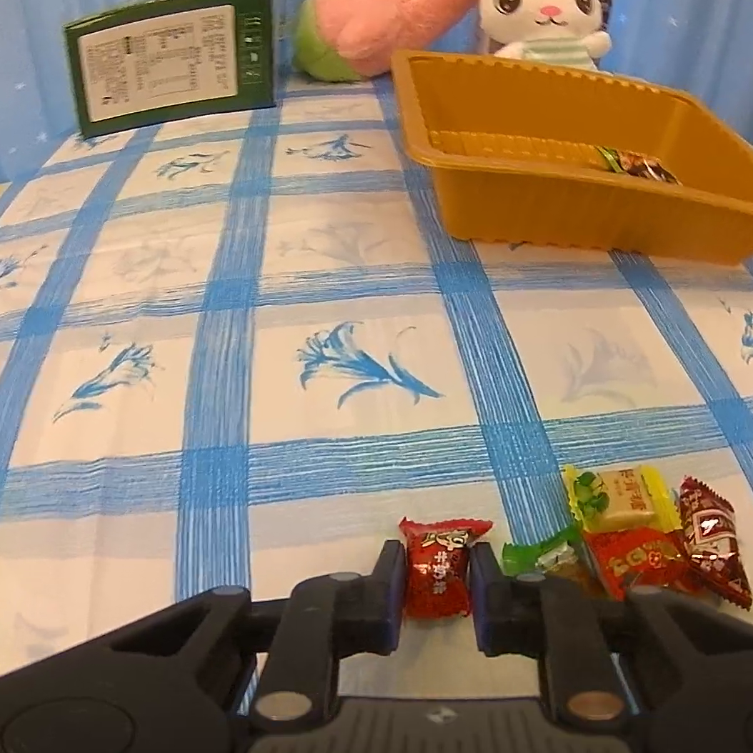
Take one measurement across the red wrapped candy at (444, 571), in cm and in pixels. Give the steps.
Physical size ≈ 3.0 cm
Edges: (444, 618), (445, 520)
Size in pixels = √((445 − 444)² + (618 − 520)²) = 98 px
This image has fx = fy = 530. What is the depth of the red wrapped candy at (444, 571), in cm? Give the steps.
Depth = focal length × physical size / size in pixels = 530 × 3.0 / 98 = 16.2 cm
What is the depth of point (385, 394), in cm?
22.6
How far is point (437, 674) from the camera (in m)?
0.157
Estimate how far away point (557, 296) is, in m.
0.280
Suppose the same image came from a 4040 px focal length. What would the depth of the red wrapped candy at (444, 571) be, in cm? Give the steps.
Depth = focal length × physical size / size in pixels = 4040 × 3.0 / 98 = 123.7 cm
